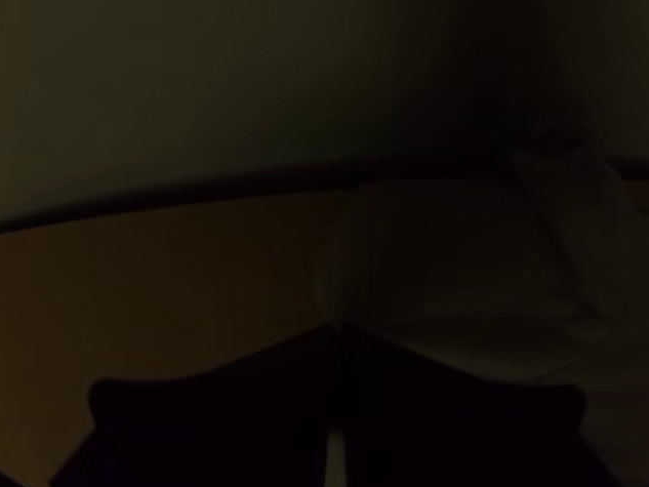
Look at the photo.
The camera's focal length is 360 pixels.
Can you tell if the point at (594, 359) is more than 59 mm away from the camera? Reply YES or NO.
YES.

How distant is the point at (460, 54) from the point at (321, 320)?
135 mm.

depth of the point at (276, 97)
156 mm.

